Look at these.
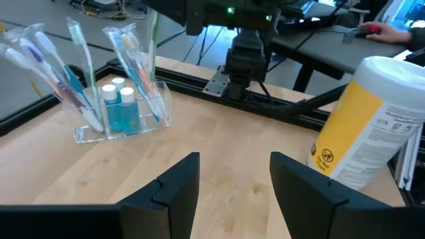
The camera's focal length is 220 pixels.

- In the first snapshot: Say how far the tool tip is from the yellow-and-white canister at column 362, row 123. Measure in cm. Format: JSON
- {"estimate_cm": 28.1}
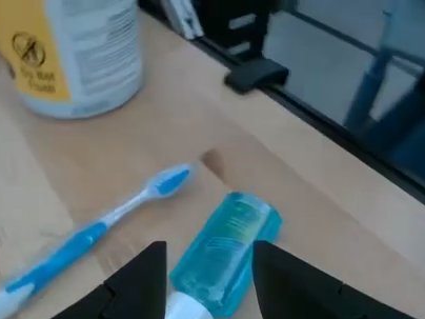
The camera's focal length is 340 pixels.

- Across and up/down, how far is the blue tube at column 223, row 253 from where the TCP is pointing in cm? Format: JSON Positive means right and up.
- {"right_cm": 1.3, "up_cm": -3.0}
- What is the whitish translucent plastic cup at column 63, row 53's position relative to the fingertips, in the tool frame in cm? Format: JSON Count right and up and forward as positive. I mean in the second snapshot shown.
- {"right_cm": -8.5, "up_cm": 6.6, "forward_cm": 14.6}
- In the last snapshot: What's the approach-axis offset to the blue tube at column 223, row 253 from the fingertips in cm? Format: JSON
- {"estimate_cm": 5.1}
